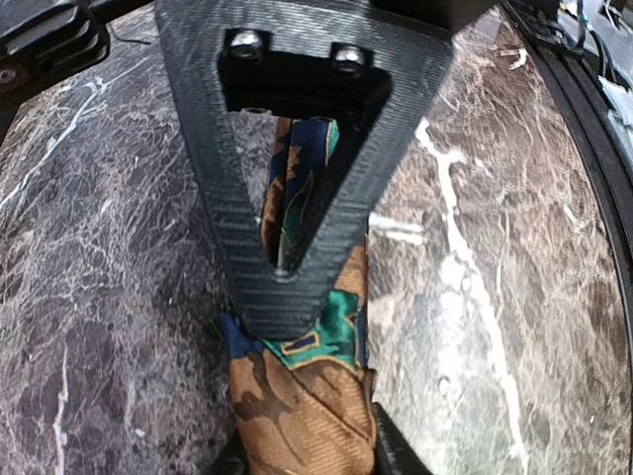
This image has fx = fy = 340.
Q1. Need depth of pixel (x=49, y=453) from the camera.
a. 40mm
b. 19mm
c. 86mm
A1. c

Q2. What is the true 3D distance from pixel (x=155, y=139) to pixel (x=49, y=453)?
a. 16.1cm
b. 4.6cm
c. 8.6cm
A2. a

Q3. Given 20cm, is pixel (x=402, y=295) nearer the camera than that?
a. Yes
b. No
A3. a

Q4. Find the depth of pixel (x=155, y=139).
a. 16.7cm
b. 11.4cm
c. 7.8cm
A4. a

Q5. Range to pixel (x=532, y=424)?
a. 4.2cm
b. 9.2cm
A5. b

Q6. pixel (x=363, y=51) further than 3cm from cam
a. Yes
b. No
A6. a

